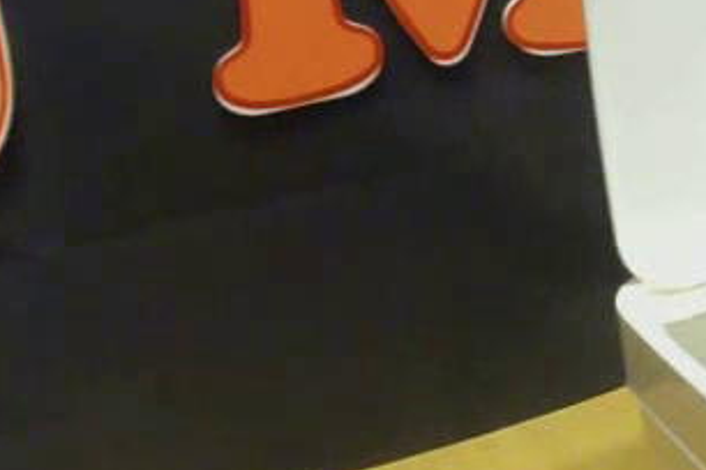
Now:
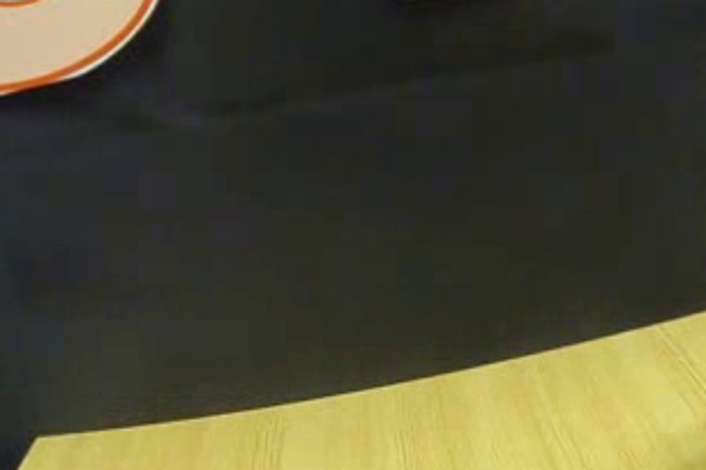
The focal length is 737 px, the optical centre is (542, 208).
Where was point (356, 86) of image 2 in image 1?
[202, 207]
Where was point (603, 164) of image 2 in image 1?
[456, 268]
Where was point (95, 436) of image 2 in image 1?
out of view
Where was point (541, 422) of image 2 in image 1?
out of view
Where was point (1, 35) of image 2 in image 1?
out of view
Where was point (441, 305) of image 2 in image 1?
[312, 415]
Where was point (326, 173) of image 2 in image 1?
[182, 294]
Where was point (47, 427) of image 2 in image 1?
out of view
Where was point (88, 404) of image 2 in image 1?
out of view
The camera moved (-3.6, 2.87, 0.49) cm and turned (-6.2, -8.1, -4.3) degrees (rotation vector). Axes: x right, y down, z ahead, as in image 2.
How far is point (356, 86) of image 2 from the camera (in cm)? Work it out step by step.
Same point in image 1: (202, 207)
Lens distortion: too large to triangulate
Estimated depth ≈ 50.5 cm
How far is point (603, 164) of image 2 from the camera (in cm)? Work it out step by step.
Same point in image 1: (456, 268)
Lens distortion: too large to triangulate
Estimated depth ≈ 58.6 cm
